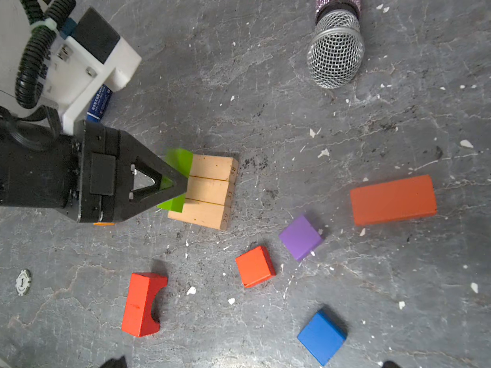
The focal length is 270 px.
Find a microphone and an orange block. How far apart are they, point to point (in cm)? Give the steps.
Microphone: at (337, 47), depth ~ 22.4 cm
Orange block: at (400, 199), depth ~ 21.3 cm
Gap across the image ~ 13.1 cm
Depth gap = 22.4 - 21.3 = 1.1 cm
Straight-line distance = sqrt(gap across the image**2 + depth gap**2) = sqrt(13.1**2 + 1.1**2) = 13.1 cm
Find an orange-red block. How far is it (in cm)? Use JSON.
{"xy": [147, 283], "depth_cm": 29.1}
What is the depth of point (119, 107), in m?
0.406
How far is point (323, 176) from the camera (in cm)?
25.6
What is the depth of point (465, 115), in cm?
21.5
